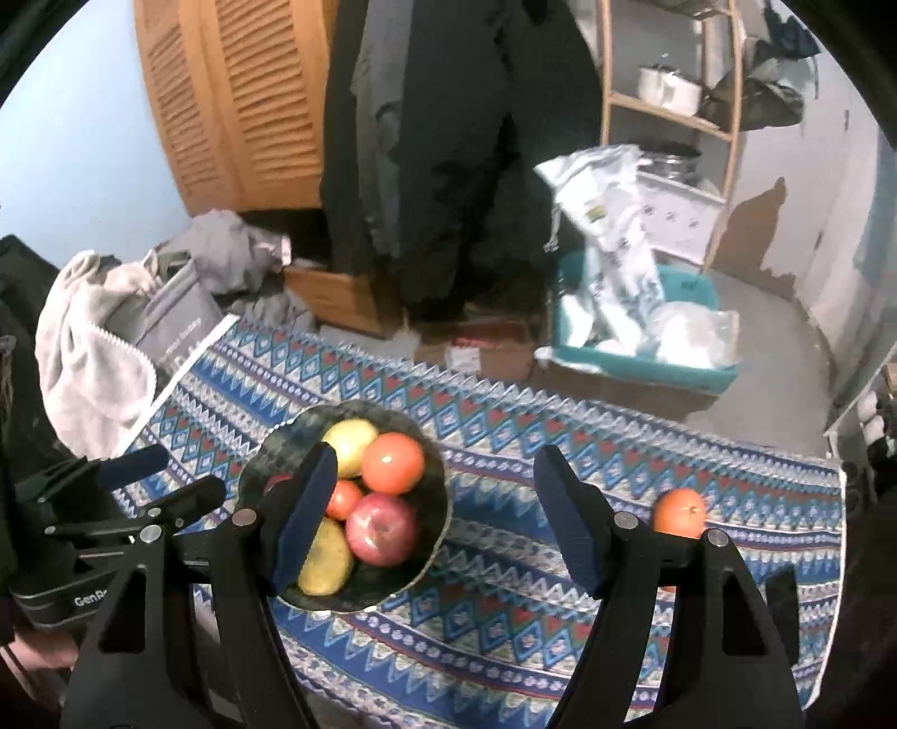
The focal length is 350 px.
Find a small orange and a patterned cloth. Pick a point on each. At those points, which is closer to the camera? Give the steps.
Small orange: at (393, 459), depth ~ 32.6 cm
Patterned cloth: at (484, 641), depth ~ 23.5 cm
Compare the depths: 23.5 < 32.6
Closer to the camera: patterned cloth
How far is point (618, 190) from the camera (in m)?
0.479
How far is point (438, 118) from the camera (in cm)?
41.8
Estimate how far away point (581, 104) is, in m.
0.469
